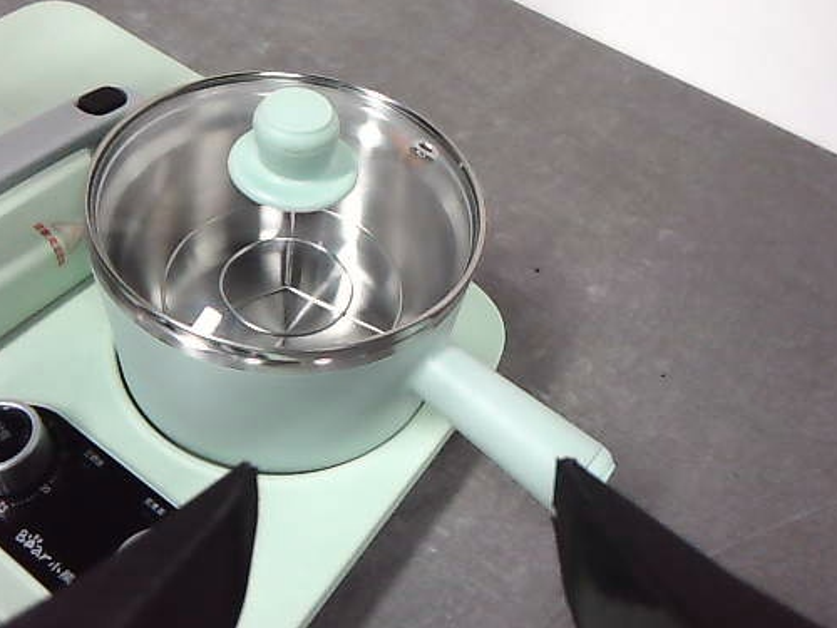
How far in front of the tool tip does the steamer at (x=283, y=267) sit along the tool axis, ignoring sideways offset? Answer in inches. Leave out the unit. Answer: 8.2
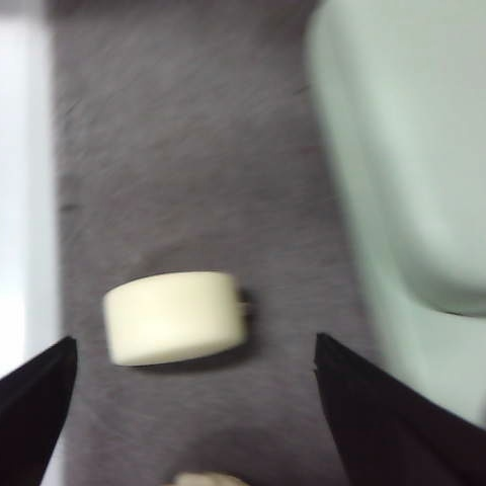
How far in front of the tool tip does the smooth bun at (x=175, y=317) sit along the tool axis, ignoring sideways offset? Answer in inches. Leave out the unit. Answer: 2.5
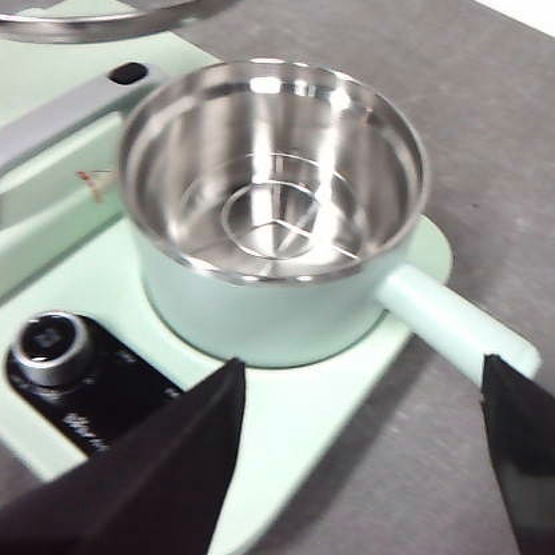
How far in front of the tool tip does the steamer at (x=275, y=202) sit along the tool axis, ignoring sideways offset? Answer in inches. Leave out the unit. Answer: 8.7
